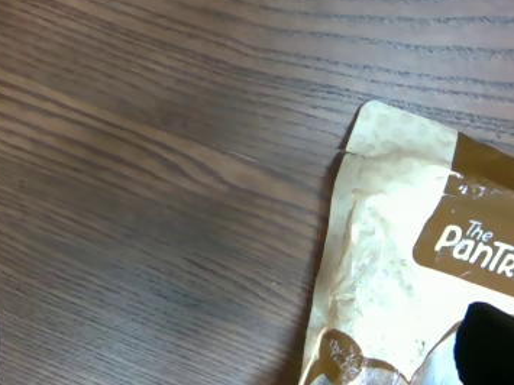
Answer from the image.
**To centre the tan snack bag at (468, 225) in the shot, which way should the camera pan, right or left?**
Right

**Which side should I shove the tan snack bag at (468, 225) from, left or right, so it slides out of the frame across the more distant side edge?**
Right

